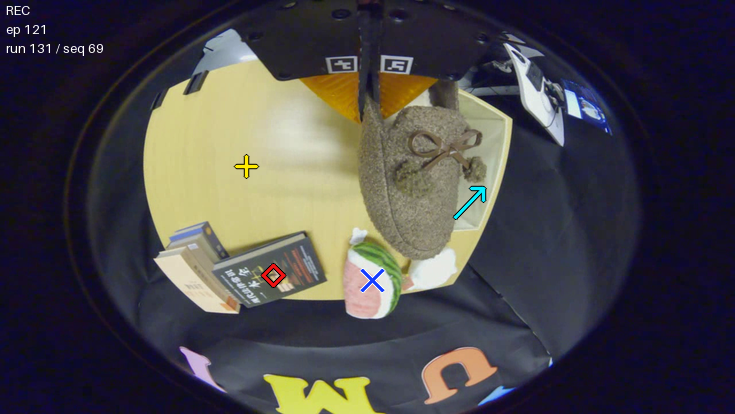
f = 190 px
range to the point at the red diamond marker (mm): 386
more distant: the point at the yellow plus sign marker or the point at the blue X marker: point at the blue X marker
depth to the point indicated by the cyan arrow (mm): 326
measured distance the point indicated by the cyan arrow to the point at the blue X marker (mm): 341
